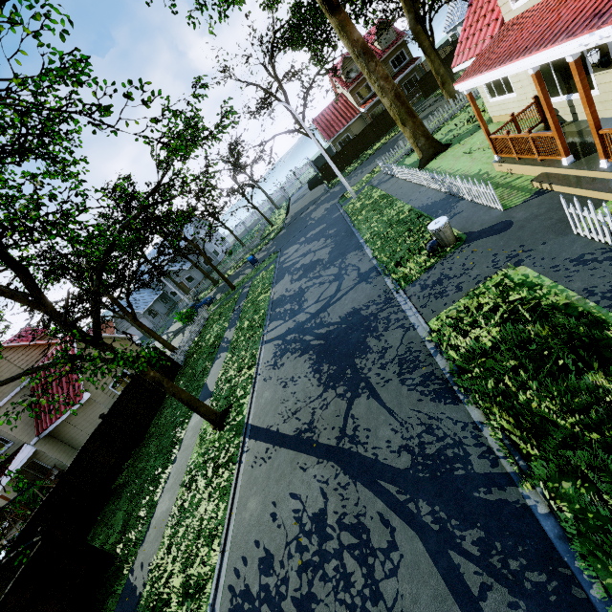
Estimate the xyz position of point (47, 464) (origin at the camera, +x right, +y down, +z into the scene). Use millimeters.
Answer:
(-17382, 10635, 20562)

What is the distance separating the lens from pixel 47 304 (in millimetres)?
9375

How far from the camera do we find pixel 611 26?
16.9 ft

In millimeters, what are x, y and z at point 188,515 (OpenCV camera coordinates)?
(-3544, 6350, 9258)

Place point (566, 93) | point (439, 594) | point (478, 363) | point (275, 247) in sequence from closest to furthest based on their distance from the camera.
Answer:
point (439, 594), point (478, 363), point (566, 93), point (275, 247)

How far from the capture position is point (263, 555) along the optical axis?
6.75 meters

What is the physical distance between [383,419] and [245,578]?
4552mm

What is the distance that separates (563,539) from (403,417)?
3.17 m

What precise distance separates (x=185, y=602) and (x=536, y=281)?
11.0 metres

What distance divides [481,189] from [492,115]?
7.96 m

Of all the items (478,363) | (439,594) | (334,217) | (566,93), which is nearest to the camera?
(439,594)

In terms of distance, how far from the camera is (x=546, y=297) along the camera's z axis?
6.49 meters

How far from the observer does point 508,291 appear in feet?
23.8

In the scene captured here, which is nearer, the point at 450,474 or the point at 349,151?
the point at 450,474

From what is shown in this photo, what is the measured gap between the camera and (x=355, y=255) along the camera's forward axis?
1562 cm

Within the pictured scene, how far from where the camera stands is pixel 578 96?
907 centimetres

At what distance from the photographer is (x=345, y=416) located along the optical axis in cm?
806

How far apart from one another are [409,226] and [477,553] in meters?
11.6

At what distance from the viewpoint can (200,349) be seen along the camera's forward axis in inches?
857

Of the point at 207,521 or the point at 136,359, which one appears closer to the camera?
the point at 136,359

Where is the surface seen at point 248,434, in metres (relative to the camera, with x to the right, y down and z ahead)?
(-2.00, 4.44, 10.56)

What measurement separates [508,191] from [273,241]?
27.2m

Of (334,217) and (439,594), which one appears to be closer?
(439,594)
